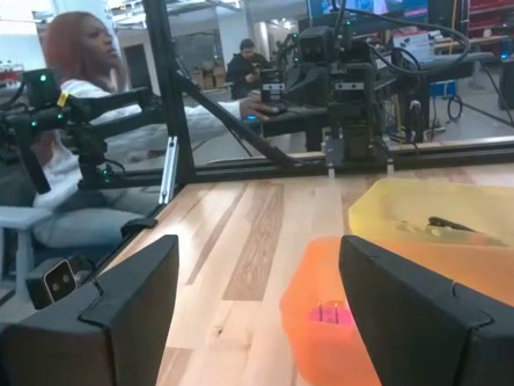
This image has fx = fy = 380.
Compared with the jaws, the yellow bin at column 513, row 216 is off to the right.
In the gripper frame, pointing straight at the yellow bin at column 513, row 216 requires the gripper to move down.
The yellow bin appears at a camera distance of 41 centimetres.
